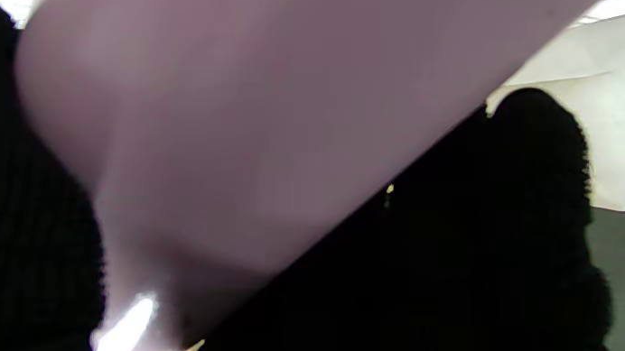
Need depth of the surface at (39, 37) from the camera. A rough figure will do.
7 centimeters

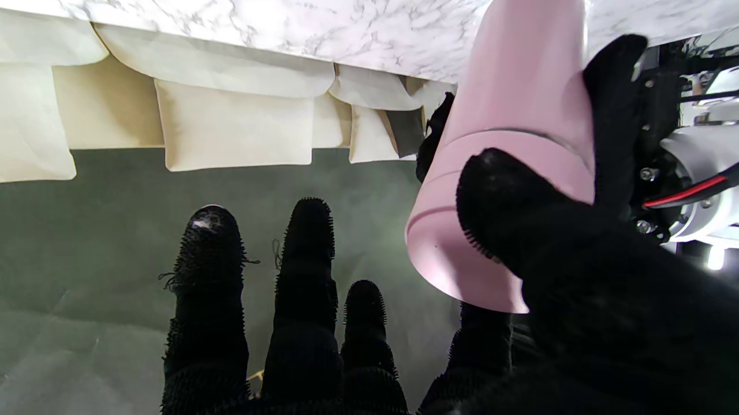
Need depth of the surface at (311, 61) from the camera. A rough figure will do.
69 centimeters

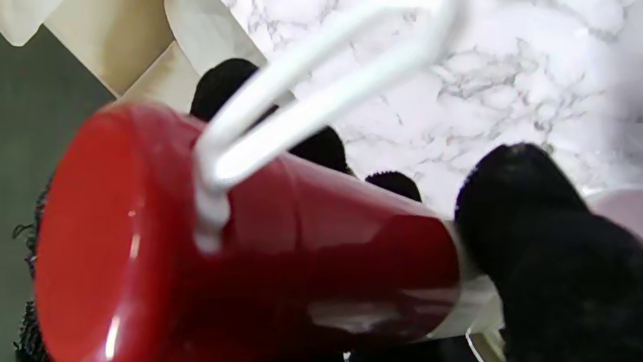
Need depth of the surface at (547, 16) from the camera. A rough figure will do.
29 centimeters

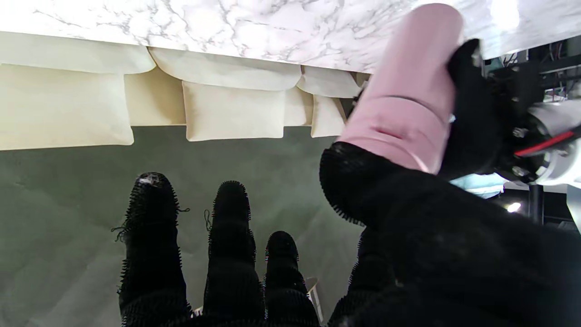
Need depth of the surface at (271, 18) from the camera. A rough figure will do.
39 centimeters

